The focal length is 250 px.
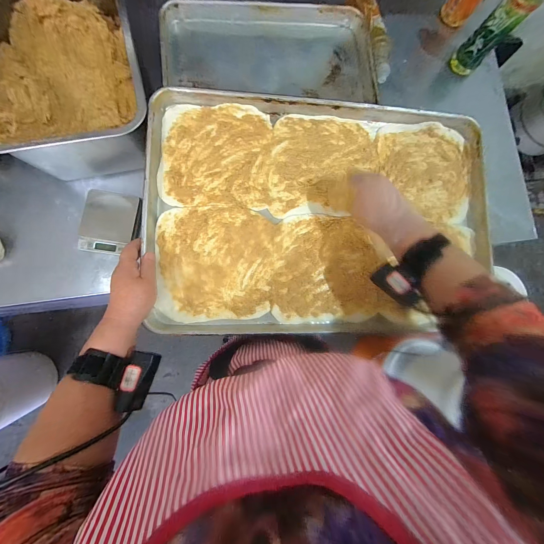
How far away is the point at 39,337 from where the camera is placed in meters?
1.284

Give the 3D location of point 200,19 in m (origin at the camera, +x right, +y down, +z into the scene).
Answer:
(-0.141, -0.495, 0.482)

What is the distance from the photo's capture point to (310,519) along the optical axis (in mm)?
151

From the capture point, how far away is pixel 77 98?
0.476m

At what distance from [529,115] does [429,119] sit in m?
1.084

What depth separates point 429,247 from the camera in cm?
32.2

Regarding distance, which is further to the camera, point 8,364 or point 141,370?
point 8,364

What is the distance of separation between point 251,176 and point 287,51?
11.14 inches

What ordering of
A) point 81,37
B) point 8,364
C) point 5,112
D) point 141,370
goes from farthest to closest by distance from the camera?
point 8,364 > point 81,37 > point 5,112 > point 141,370

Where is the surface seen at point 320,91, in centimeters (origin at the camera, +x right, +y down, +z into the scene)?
(9.8, -36.6, 50.1)

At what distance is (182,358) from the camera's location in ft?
4.158

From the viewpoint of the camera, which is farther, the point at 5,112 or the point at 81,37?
the point at 81,37

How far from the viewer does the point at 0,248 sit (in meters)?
0.483

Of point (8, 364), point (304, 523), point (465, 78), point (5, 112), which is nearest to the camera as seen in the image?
point (304, 523)

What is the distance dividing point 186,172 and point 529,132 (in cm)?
151.2

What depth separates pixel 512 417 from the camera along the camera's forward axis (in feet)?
0.642

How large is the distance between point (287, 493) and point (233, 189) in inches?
15.81

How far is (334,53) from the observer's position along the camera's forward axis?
0.508 meters

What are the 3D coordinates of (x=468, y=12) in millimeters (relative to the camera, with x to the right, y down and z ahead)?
(500, -658, 625)

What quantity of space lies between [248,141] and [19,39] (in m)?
0.461

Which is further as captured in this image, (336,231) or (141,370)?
(336,231)

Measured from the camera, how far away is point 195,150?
42.7 cm

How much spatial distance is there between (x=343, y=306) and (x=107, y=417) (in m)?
0.368
